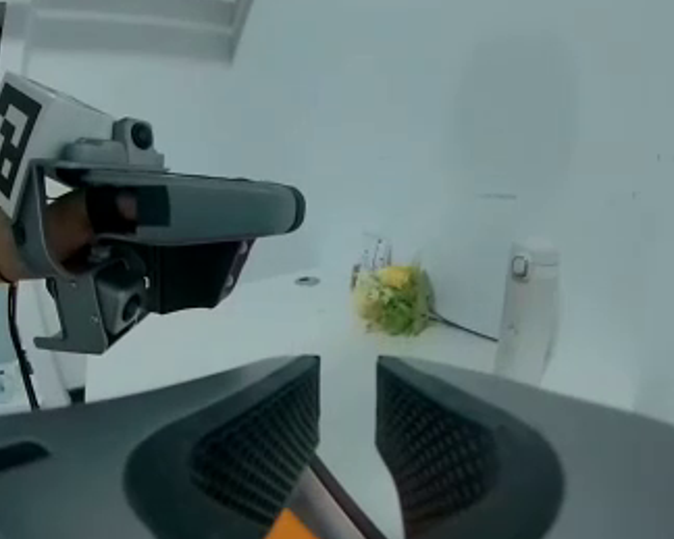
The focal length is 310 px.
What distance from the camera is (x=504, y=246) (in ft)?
1.51

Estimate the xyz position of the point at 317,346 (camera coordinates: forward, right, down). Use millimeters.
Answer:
(529, -33, 129)

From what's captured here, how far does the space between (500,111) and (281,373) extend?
19.12 inches

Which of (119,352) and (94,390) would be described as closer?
(94,390)

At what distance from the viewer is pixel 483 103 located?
0.42 meters

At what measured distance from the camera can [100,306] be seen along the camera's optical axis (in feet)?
0.50

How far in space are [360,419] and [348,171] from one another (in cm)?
53.6

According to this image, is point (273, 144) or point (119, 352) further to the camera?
point (273, 144)

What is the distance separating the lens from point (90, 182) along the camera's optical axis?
120 mm

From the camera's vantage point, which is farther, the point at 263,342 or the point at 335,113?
the point at 335,113

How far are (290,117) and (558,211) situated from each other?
0.77 metres

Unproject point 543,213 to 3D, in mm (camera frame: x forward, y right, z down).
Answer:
(397, 297, -71)

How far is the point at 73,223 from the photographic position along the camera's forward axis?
137 millimetres

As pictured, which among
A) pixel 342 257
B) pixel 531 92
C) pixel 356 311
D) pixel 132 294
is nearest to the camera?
pixel 132 294

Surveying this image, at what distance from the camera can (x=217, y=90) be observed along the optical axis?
1169 millimetres

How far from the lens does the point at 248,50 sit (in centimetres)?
100.4

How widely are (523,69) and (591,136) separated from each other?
0.464 ft

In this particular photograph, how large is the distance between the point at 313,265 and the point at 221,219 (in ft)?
2.54

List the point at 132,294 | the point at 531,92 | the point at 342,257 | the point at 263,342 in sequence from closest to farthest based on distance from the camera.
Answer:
the point at 132,294 < the point at 531,92 < the point at 263,342 < the point at 342,257

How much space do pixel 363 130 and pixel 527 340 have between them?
52.6 centimetres

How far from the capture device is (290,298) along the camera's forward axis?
702 millimetres

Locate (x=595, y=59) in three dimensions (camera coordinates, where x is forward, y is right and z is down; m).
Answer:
(0.273, 0.337, -0.252)

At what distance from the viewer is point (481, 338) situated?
0.52 metres
